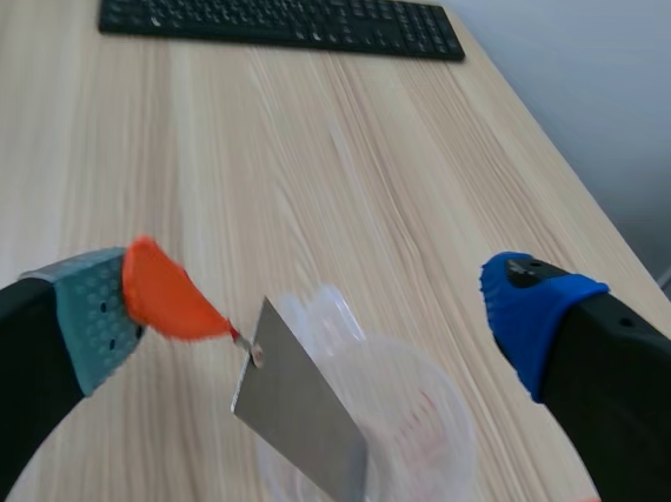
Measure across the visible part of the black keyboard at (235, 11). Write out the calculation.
Real span ≈ 40.7 cm
Edge pixels: (100, 0), (452, 29)
Span in pixels = sqrt((452 - 100)^2 + (29 - 0)^2) = 353 px
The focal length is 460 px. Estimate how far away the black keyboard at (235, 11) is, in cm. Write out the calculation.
Distance from the camera = focal length * real span / span in pixels = 460 * 40.7 / 353 = 53.0 cm
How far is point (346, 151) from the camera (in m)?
0.430
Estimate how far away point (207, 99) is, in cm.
43.2
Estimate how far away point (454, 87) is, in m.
0.538
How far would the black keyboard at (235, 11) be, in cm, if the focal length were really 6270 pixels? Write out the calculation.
Distance from the camera = focal length * real span / span in pixels = 6270 * 40.7 / 353 = 722.9 cm
